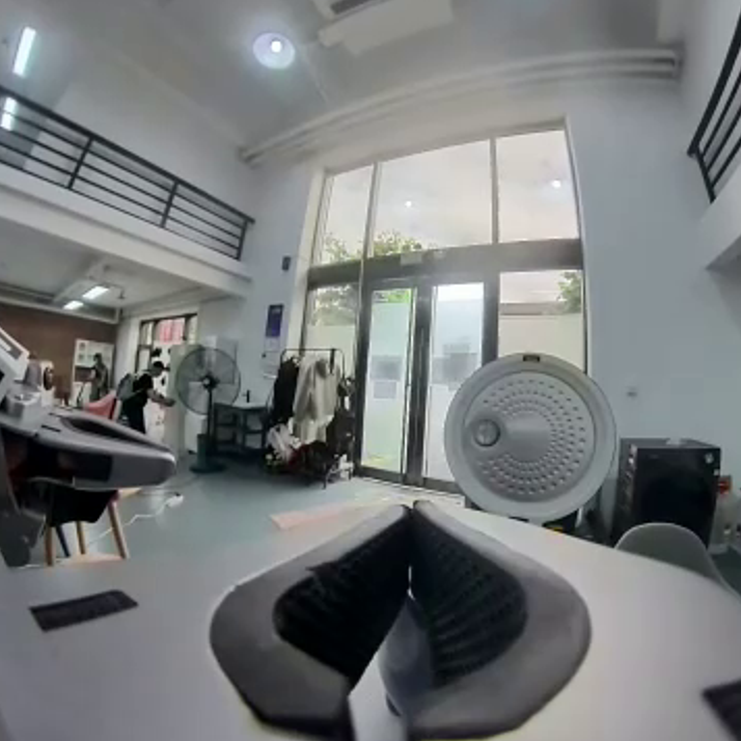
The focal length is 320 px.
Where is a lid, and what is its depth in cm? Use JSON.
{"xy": [530, 438], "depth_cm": 51.0}
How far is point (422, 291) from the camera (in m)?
4.311
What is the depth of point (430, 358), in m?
4.147
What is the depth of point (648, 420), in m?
2.790
